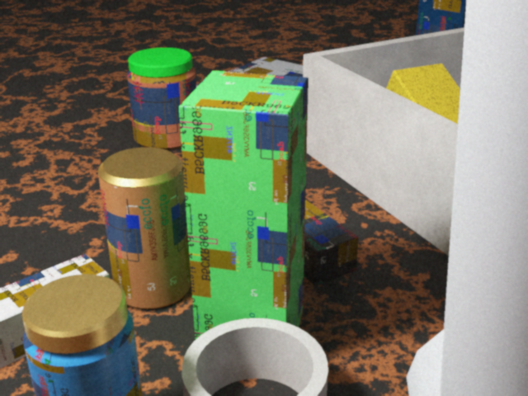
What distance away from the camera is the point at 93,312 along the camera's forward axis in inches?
14.68

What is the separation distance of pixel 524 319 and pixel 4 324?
379 mm

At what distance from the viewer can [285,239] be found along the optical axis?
44.7cm

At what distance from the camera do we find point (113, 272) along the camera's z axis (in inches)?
22.24

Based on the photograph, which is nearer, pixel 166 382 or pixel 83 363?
pixel 83 363

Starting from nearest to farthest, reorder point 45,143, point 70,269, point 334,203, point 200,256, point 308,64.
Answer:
point 200,256
point 70,269
point 334,203
point 308,64
point 45,143

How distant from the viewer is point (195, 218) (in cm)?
45.5

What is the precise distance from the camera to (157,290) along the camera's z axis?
21.90 inches

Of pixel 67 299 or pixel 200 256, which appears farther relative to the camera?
pixel 200 256

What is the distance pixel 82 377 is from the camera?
14.55 inches

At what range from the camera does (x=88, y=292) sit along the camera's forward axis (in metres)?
0.39

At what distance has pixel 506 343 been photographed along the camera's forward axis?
0.843 ft

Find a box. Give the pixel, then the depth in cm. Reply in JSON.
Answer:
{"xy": [246, 196], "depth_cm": 43.8}

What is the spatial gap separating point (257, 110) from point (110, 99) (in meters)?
0.64

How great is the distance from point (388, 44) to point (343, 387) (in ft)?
1.55

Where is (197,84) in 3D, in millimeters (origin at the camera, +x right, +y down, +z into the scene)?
(-103, -176, 1058)

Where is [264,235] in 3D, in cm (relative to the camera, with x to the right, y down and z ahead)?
(0.0, 2.5, 44.9)

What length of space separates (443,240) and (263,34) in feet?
2.55
